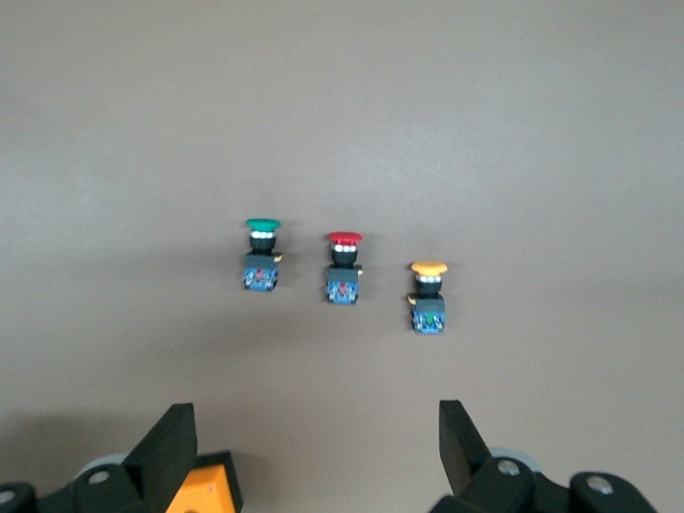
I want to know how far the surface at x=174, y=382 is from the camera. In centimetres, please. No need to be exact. 50 centimetres.
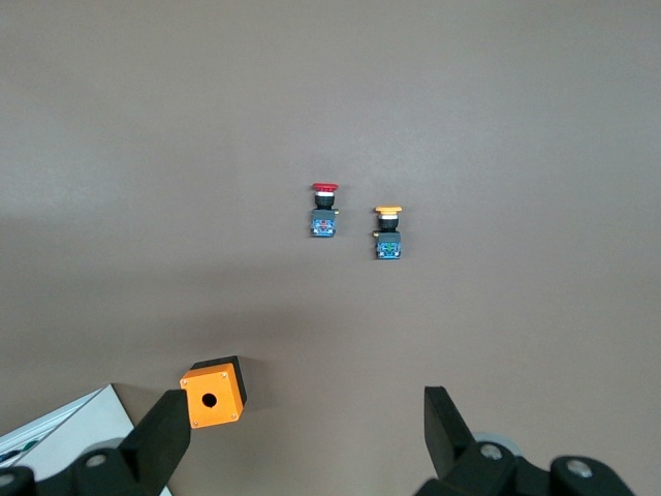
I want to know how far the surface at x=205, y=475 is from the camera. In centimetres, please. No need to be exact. 66 centimetres.
